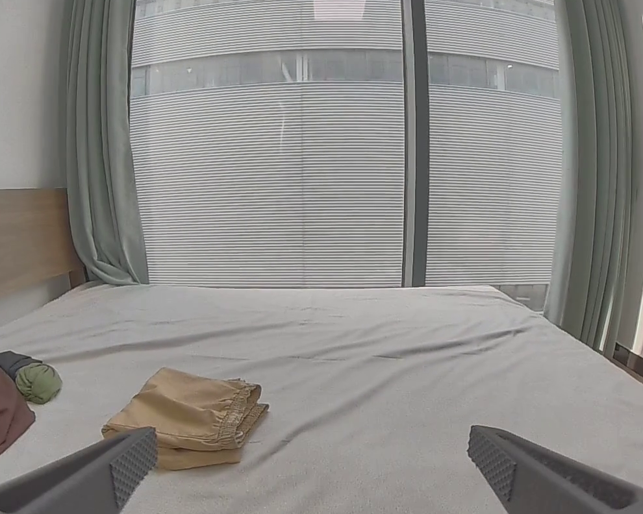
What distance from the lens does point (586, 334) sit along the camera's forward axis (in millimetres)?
1395

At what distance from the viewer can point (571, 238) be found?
1353 millimetres

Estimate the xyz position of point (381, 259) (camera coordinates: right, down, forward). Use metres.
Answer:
(0.291, 0.010, 1.620)

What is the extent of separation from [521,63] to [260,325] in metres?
1.665

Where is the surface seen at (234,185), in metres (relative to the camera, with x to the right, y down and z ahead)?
(-0.412, -0.339, 1.556)

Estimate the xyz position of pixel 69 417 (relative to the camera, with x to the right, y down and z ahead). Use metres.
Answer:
(-0.496, 0.316, 0.523)

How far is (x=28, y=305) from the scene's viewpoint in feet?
3.784

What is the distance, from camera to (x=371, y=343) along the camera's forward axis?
90.5cm

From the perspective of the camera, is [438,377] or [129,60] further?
[129,60]

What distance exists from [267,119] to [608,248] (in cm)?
174.5

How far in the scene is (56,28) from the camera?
3.863 ft

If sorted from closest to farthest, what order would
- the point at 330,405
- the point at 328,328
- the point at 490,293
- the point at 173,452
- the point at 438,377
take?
the point at 173,452 < the point at 330,405 < the point at 438,377 < the point at 328,328 < the point at 490,293

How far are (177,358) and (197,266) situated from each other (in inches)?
34.36

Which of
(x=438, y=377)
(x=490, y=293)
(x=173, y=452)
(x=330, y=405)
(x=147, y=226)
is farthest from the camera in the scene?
(x=147, y=226)

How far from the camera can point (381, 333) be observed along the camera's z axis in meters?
0.971

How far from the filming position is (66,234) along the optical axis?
1.332m

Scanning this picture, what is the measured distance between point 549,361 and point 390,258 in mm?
944

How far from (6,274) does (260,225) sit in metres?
1.112

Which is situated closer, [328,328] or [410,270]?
[328,328]

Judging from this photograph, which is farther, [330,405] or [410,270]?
[410,270]

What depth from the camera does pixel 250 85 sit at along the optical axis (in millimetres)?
1485

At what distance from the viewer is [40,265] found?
45.71 inches

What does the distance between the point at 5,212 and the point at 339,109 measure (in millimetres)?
1491
